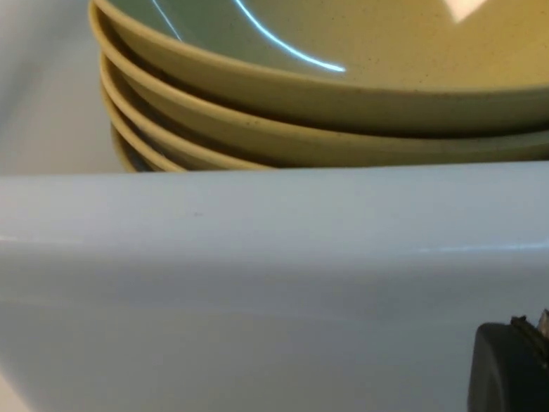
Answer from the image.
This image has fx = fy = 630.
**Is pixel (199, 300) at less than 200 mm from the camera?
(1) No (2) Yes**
(2) Yes

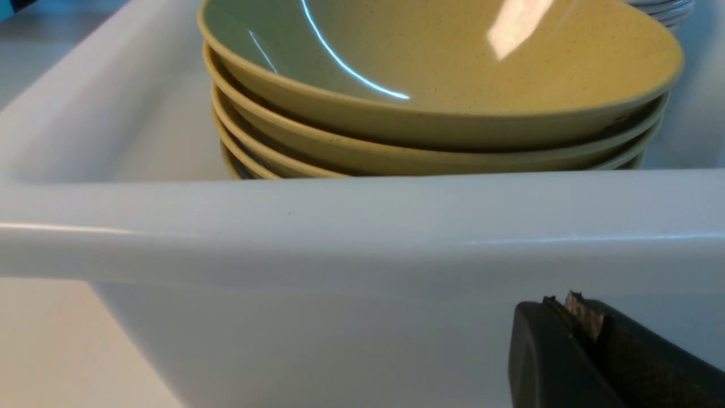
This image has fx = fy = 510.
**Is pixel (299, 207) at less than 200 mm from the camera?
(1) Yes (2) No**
(1) Yes

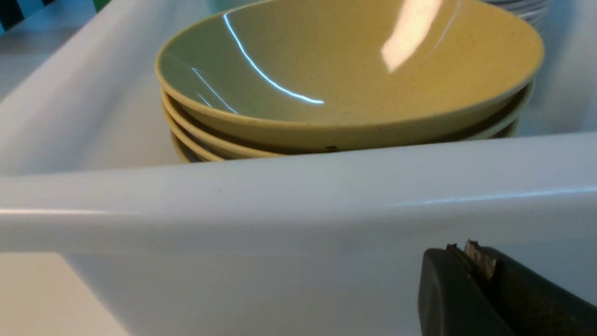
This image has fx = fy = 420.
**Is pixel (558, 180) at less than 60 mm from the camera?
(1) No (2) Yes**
(1) No

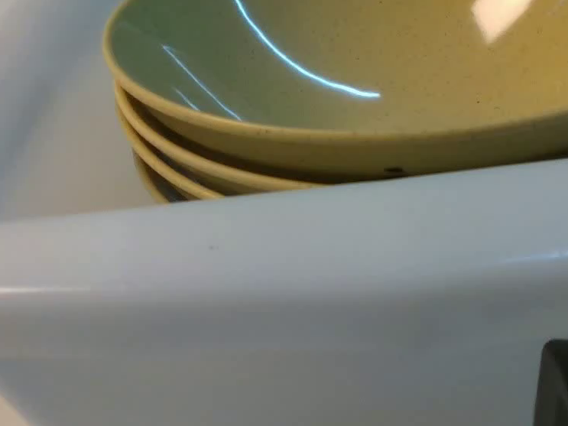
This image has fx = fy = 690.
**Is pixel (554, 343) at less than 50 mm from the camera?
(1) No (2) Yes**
(1) No

